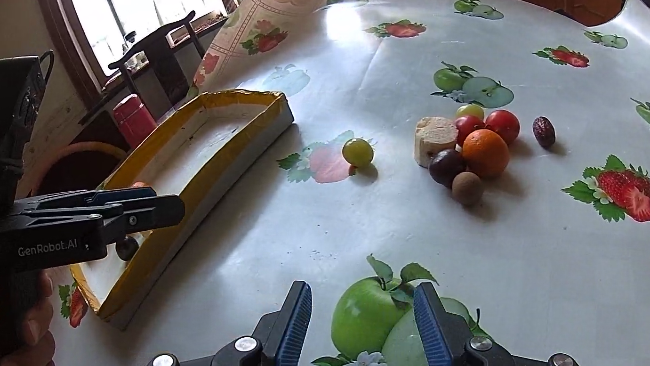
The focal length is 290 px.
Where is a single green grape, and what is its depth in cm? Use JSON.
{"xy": [357, 152], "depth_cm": 23.2}
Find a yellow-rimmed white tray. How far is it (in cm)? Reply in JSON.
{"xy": [240, 140], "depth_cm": 25.2}
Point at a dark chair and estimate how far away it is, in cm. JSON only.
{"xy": [160, 55], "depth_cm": 89.6}
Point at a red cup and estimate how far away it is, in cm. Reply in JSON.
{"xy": [134, 119], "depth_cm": 38.8}
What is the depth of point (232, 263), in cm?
20.0
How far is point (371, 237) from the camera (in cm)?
19.0
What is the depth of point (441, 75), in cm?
29.6
